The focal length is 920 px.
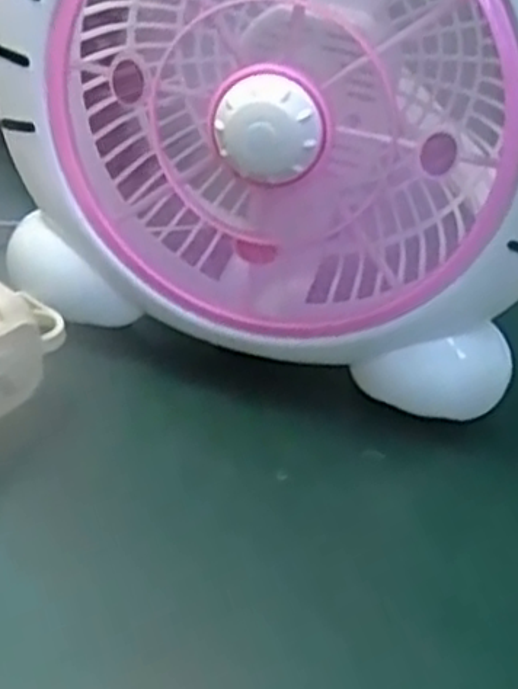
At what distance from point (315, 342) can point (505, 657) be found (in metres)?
0.148

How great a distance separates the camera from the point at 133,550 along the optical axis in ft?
1.192

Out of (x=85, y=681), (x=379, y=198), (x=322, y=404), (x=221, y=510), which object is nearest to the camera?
(x=85, y=681)

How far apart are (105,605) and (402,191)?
0.830ft

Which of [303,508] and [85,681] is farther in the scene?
[303,508]

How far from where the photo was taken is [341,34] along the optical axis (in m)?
0.395

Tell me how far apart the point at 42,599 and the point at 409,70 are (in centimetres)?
29.6

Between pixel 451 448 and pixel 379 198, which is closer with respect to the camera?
pixel 451 448

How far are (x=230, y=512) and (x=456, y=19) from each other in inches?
9.92

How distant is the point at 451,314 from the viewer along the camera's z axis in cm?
38.4

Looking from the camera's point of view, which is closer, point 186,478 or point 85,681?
point 85,681

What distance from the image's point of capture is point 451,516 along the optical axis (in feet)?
1.277

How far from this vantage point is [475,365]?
1.325 ft

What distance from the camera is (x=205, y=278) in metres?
0.446

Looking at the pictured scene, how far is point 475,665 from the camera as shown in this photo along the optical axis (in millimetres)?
341

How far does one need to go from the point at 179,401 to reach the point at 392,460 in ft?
0.326

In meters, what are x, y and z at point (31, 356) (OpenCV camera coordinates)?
(-0.094, 0.005, 0.381)

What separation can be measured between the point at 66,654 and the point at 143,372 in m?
0.134

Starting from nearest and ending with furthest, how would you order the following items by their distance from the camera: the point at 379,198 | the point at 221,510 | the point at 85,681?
the point at 85,681 → the point at 221,510 → the point at 379,198

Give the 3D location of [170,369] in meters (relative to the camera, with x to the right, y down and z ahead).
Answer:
(-0.041, 0.012, 0.435)

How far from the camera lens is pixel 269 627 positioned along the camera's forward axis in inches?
13.73

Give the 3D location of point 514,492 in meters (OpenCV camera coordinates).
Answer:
(0.112, 0.064, 0.401)

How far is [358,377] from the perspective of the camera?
1.363 feet
